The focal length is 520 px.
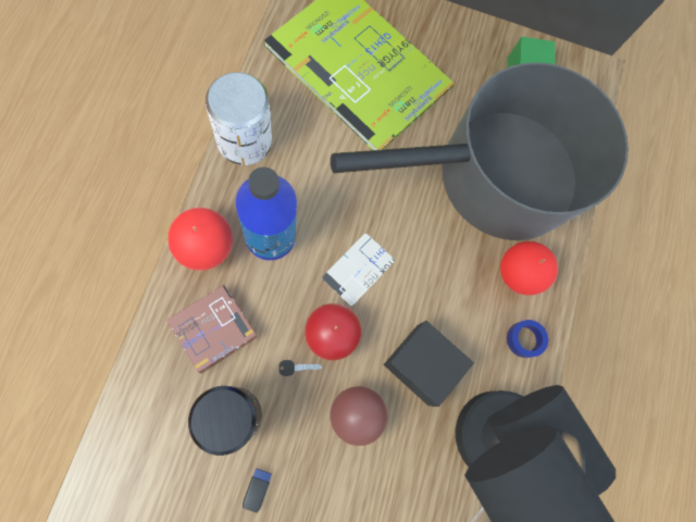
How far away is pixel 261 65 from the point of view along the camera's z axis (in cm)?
74.6

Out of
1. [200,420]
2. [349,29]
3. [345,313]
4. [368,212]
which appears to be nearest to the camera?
[200,420]

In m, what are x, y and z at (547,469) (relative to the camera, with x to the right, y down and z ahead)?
(0.142, 0.148, 0.378)

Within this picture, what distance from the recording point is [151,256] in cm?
146.3

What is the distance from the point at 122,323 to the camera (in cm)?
140.9

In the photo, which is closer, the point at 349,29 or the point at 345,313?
the point at 345,313

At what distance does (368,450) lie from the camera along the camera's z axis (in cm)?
63.3

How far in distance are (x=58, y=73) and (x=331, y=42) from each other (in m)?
1.210

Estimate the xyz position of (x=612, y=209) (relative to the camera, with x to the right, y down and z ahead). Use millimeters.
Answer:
(823, -161, 1654)

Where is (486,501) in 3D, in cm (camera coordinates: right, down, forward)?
(10.4, 18.0, 39.5)

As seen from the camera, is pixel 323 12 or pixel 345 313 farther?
pixel 323 12

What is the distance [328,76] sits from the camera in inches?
29.11

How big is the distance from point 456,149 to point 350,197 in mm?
162

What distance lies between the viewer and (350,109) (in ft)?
2.396

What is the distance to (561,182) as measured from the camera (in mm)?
746

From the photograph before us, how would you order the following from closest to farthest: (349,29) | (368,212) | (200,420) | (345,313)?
(200,420) < (345,313) < (368,212) < (349,29)

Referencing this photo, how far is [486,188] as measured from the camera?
623 mm

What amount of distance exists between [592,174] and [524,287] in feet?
0.620

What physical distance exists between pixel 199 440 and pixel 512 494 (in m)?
0.289

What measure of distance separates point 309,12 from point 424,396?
0.560 meters

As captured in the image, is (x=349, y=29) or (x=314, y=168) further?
(x=349, y=29)

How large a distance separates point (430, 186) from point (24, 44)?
1505 mm

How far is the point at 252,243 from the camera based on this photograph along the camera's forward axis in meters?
0.617
